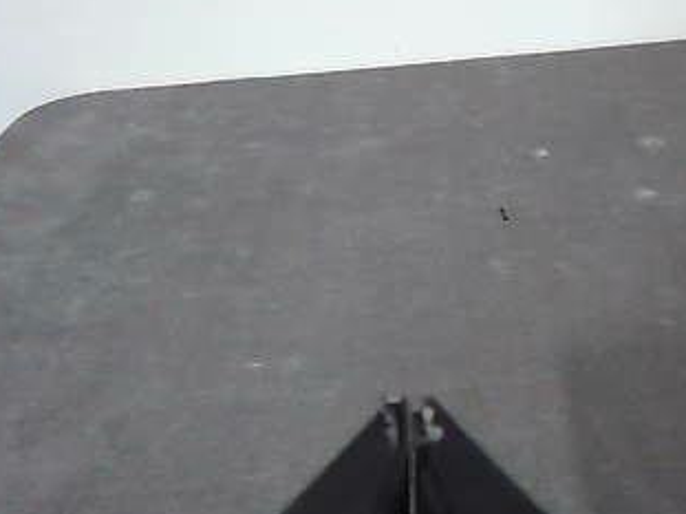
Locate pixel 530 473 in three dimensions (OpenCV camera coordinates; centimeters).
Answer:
(6.5, 7.5, 34.6)

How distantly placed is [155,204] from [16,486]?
9.67 inches

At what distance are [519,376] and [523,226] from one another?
0.13 meters

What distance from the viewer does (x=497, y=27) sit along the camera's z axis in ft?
2.43

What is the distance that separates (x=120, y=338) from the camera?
0.47 metres

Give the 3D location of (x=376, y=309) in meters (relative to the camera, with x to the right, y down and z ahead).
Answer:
(0.015, 0.024, 0.457)

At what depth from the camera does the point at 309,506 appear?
10.1 centimetres

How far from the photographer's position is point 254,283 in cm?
49.4

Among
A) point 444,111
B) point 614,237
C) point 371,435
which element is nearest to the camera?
point 371,435

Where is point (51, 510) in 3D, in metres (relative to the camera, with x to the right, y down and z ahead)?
(-0.102, 0.089, 0.365)

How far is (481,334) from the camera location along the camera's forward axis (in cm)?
42.7

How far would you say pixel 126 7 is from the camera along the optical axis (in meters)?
0.75

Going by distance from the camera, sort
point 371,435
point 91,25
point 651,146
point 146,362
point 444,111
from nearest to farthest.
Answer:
point 371,435 < point 146,362 < point 651,146 < point 444,111 < point 91,25

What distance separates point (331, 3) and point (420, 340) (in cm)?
38.8

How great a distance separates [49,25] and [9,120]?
0.09 metres

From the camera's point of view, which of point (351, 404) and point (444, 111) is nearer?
point (351, 404)

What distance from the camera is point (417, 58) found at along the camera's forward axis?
0.76 metres

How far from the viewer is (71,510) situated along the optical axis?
363mm

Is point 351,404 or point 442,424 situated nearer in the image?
point 442,424

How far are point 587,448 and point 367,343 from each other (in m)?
0.12

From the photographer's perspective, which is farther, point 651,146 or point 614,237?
point 651,146

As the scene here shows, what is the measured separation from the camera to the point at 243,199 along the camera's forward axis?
1.923 feet

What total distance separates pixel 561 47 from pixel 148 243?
366mm
